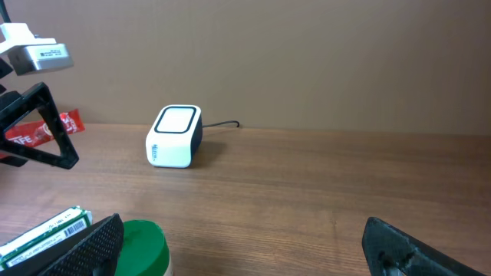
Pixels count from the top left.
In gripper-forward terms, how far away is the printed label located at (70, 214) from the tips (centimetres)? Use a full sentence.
The forward offset of the printed label located at (70, 214) from the gripper's fingertips along the tool axis is 18.4 centimetres.
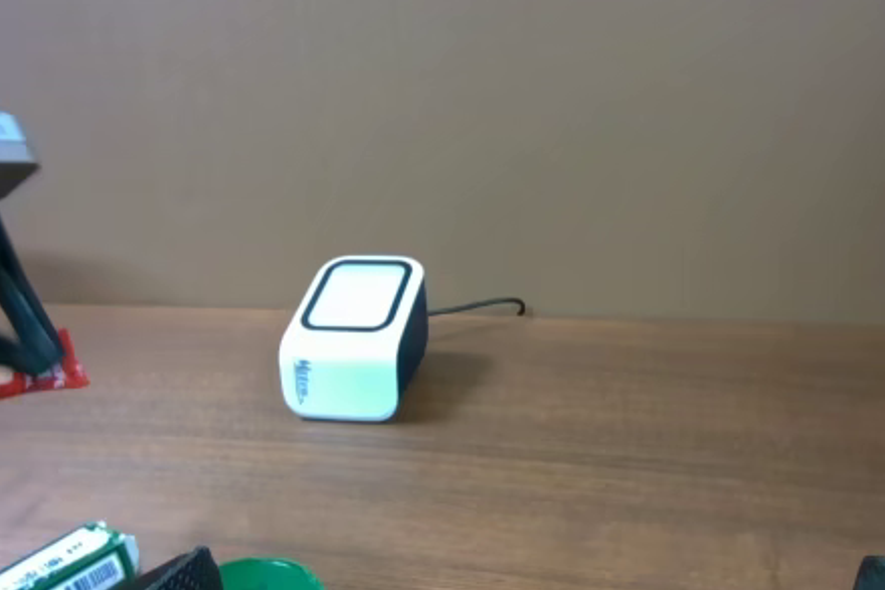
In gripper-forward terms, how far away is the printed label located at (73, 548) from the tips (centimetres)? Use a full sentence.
The forward offset of the printed label located at (73, 548) from the gripper's fingertips along the tool axis is 18.2 centimetres.
